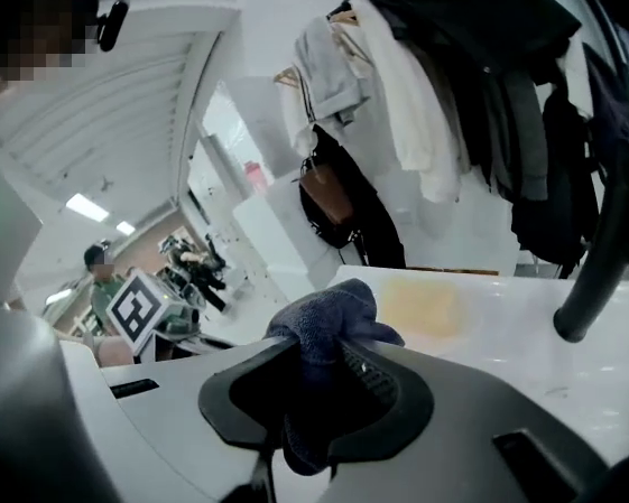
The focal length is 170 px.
The Euclidean distance from the point at x=297, y=259 to the dark blue cloth at pixel x=327, y=318 measures 853 mm.
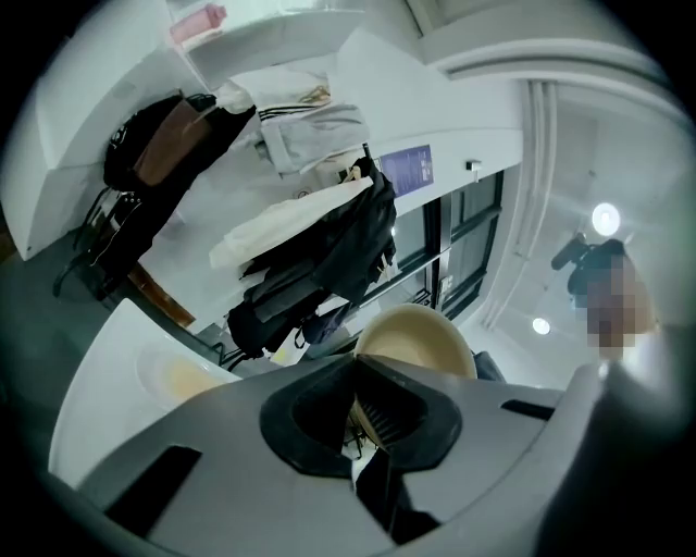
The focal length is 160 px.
The Euclidean distance from the point at x=263, y=189 to the point at x=452, y=235 measures 2447 mm.
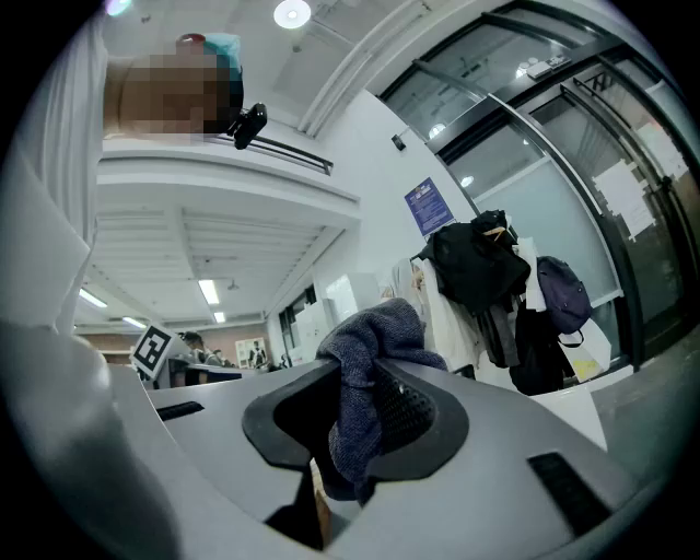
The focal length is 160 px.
The Euclidean distance from the cloth at pixel x=377, y=339 to the point at x=321, y=248 measures 2470 mm.
